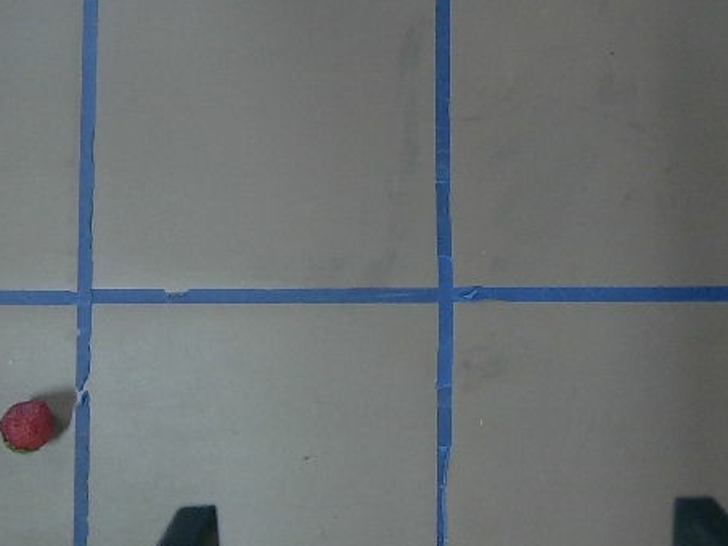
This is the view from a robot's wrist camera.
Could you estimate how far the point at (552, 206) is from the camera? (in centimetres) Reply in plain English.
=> The camera is separated from the point at (552, 206) by 49.6 centimetres.
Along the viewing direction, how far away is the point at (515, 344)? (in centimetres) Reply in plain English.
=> In camera coordinates, the point at (515, 344) has a depth of 49.6 centimetres.
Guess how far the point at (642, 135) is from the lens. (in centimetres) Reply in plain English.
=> In this image, the depth of the point at (642, 135) is roughly 49.4 centimetres.
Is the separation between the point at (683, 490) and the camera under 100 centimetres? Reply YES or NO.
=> YES
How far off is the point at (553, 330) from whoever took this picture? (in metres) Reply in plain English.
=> The point at (553, 330) sits 0.496 metres from the camera.
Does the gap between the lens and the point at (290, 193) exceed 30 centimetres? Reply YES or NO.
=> YES
